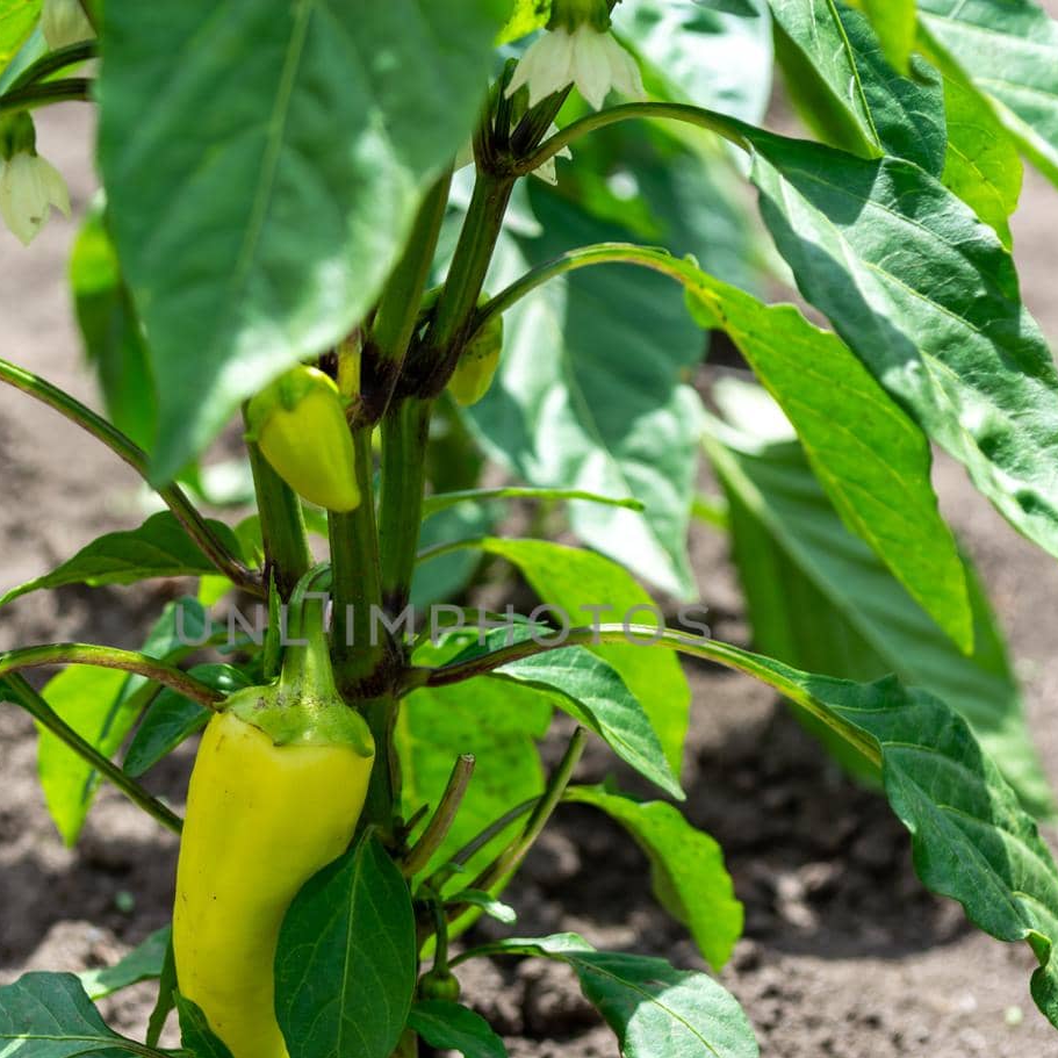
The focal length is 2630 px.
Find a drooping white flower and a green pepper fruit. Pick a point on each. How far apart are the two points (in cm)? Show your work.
Drooping white flower: pixel (577, 65), depth ≈ 51.4 cm
Green pepper fruit: pixel (263, 839), depth ≈ 54.5 cm
Gap across the image ≈ 16.6 cm
Depth gap = 54.5 - 51.4 = 3.1 cm
Total distance = sqrt(gap across the image^2 + depth gap^2) = sqrt(16.6^2 + 3.1^2) = 16.9 cm
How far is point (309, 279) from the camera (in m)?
0.411
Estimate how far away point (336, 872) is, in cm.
55.2
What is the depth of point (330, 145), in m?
0.421
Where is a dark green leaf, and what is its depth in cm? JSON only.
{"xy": [934, 324], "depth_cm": 50.4}
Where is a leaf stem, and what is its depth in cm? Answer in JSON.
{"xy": [100, 436], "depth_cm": 56.7}
